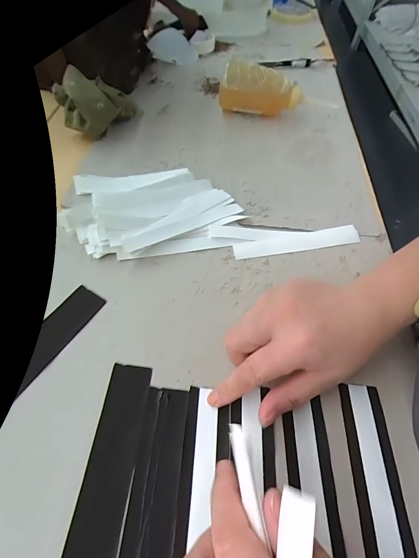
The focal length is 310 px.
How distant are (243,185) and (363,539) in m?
0.35

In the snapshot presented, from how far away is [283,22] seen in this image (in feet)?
2.33

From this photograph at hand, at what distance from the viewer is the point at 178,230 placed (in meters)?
0.32

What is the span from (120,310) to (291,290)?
0.15 m

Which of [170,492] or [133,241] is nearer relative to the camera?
[170,492]

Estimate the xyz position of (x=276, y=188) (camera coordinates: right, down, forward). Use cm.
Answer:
(8.5, -11.5, 39.4)

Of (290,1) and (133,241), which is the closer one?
(133,241)

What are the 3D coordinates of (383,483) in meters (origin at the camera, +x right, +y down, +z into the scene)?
(0.123, 0.145, 0.219)

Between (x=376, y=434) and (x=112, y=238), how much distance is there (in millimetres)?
284

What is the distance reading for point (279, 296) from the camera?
0.24 m

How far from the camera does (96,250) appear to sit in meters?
0.31

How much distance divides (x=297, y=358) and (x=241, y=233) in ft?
0.55

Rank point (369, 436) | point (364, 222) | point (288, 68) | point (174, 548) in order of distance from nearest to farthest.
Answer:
point (174, 548) → point (369, 436) → point (364, 222) → point (288, 68)

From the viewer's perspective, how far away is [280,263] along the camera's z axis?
32.4 cm

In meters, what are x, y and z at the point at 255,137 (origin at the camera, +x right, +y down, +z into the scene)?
(0.067, -0.208, 0.455)

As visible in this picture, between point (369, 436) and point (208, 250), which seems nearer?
point (369, 436)

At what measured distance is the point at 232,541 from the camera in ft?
0.46

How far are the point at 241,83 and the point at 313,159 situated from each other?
147mm

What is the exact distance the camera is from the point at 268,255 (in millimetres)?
328

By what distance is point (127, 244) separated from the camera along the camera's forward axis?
0.31m

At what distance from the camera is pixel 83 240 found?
31.6 centimetres

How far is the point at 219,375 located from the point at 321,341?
0.294ft

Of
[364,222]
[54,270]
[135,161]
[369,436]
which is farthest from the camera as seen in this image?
[135,161]
